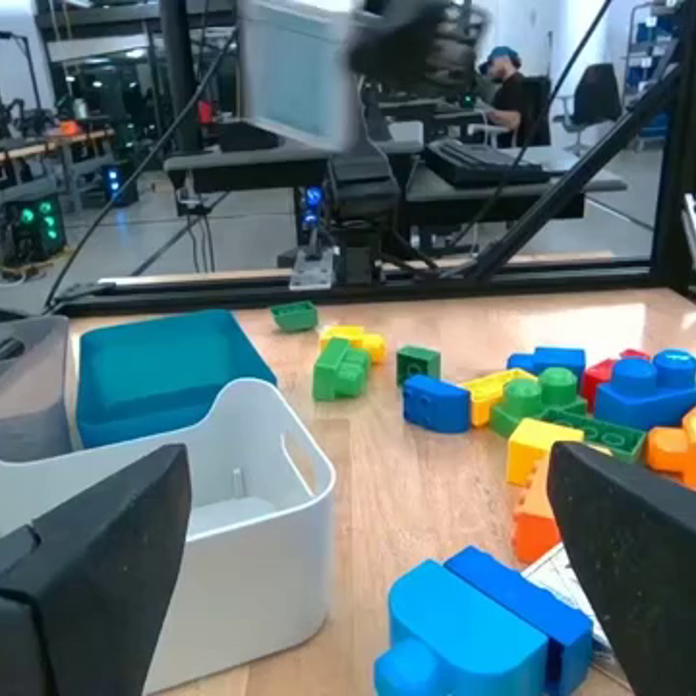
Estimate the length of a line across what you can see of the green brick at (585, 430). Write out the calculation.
Actual size ≈ 6.4 cm
Opposite edges: (542, 416), (641, 449)
Apparent size = √((641 − 542)² + (449 − 416)²) = 104 px
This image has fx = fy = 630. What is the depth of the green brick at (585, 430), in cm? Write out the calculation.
Depth = focal length × actual size ÷ apparent size = 630 × 6.4 ÷ 104 = 38.8 cm
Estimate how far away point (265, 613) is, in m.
0.27
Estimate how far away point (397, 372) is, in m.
0.53
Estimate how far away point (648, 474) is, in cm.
8.9
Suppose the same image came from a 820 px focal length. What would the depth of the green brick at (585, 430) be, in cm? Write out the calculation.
Depth = focal length × actual size ÷ apparent size = 820 × 6.4 ÷ 104 = 50.5 cm
